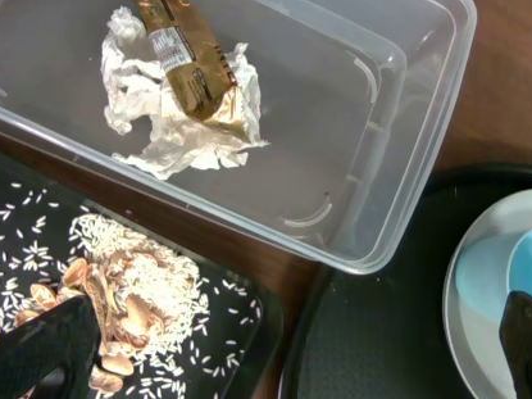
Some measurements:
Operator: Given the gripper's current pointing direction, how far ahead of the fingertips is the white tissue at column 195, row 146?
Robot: About 6.8 in
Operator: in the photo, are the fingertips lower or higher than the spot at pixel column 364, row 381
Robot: Higher
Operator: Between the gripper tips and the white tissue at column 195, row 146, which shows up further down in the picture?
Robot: The gripper tips
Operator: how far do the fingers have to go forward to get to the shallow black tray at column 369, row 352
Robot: About 5.7 in
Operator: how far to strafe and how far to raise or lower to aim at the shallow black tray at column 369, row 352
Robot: 1.9 in right, 7.3 in down
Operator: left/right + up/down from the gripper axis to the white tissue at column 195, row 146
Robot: 2.7 in left, 1.2 in down
